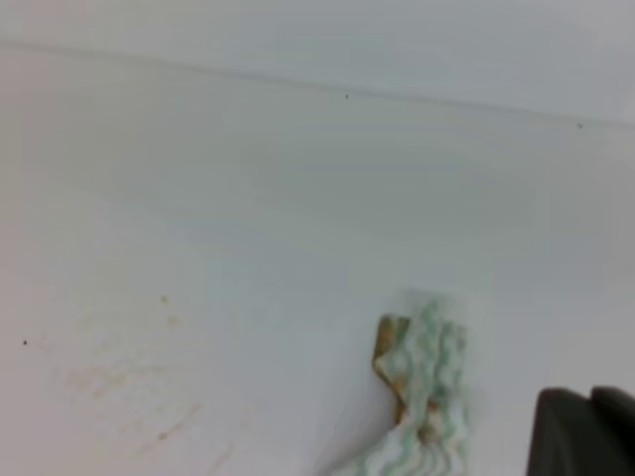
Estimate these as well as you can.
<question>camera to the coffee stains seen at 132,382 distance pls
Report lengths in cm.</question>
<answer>44.3</answer>
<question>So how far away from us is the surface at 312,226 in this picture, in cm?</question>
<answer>51.0</answer>
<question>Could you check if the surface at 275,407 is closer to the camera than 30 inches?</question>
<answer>yes</answer>
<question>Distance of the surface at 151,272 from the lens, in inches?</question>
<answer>19.2</answer>
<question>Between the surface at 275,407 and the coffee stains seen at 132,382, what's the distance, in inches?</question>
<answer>3.7</answer>
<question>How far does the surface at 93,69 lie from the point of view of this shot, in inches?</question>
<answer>23.1</answer>
